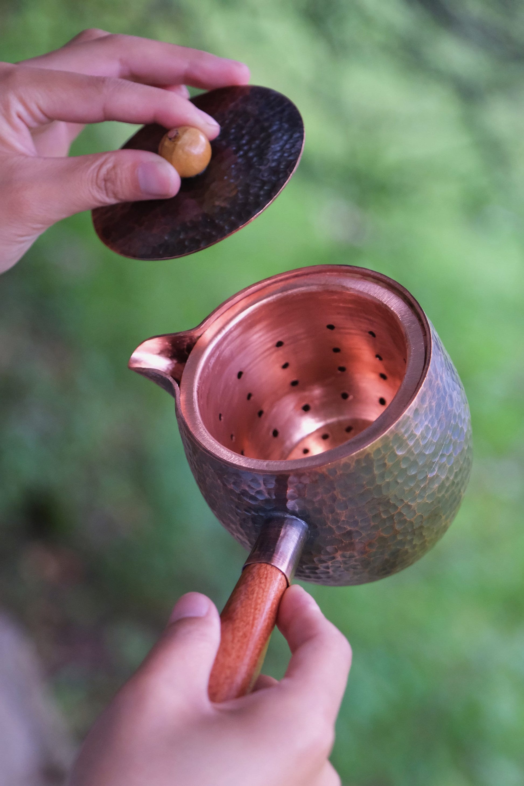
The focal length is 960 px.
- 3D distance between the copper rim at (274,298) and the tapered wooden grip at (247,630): 13.1 centimetres
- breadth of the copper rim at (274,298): 9.6 centimetres
